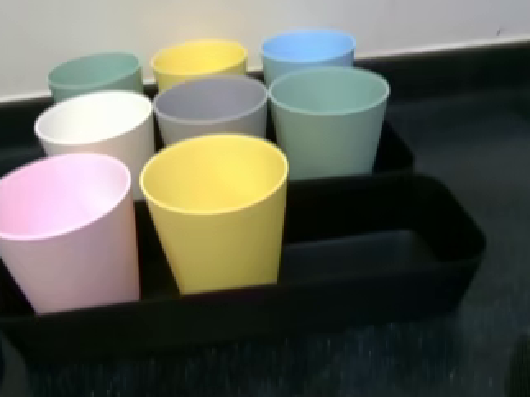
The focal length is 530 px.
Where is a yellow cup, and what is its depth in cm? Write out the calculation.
Position in the image: (214, 179)
Endpoints: (209, 134), (228, 287)
Size in the image = sqrt((228 - 209)^2 + (287 - 134)^2) = 154 px
True size ≈ 8.5 cm
Distance from the camera = focal length * true size / size in the image = 530 * 8.5 / 154 = 29.3 cm
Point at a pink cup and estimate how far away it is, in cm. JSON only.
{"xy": [53, 255], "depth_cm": 23.8}
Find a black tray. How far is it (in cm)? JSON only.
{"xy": [386, 241], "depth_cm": 34.2}
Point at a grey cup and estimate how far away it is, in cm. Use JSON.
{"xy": [214, 104], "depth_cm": 37.6}
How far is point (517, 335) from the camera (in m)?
0.28
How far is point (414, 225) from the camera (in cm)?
33.8
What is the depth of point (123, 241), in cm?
26.4
